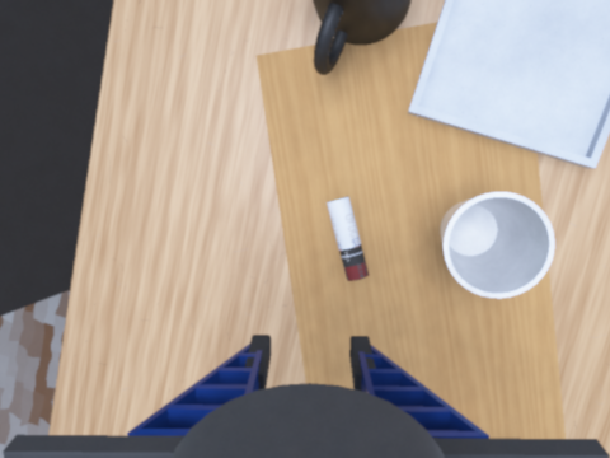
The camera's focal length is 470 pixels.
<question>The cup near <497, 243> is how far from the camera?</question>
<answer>356 mm.</answer>
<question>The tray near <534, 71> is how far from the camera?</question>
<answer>346 mm.</answer>
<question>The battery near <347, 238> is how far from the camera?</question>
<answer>365 mm.</answer>
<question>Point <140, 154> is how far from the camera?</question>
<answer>401 mm.</answer>
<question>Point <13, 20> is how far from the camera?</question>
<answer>646 mm.</answer>
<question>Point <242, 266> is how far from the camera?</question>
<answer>399 mm.</answer>
